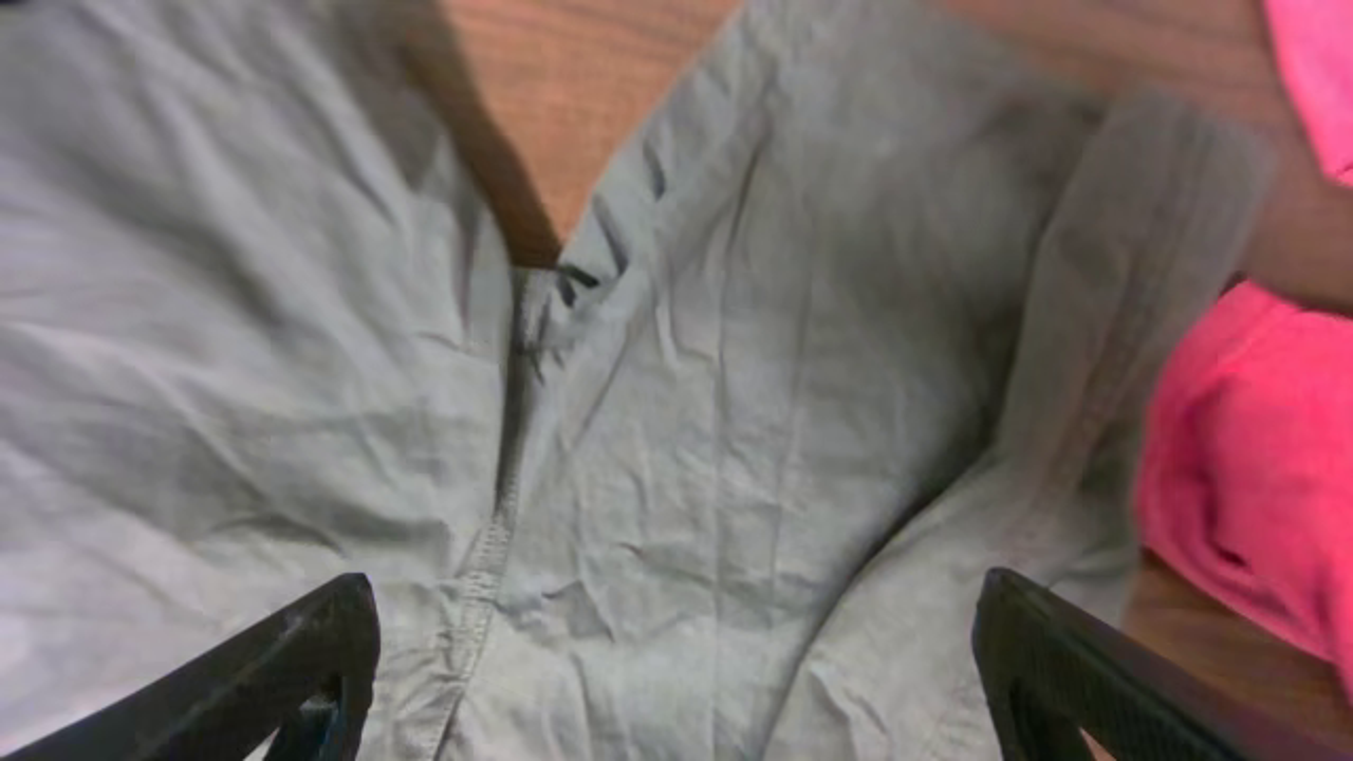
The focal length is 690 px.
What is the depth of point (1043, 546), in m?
0.25
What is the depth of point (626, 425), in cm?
27.4
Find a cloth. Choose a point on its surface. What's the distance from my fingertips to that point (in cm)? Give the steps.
Where the fingertips would meet: at (668, 629), depth ≈ 9.5 cm
Cloth: at (1248, 457), depth ≈ 23.7 cm
Ahead = object depth - fingertip depth = 23.7 - 9.5 = 14.2 cm
Right of the fingertips ≈ 20.2 cm
Down from the fingertips ≈ -0.7 cm
Distance = √(ahead² + right² + down²) = √(14.2² + 20.2² + (-0.7)²) = 24.7 cm
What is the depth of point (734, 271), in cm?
28.2
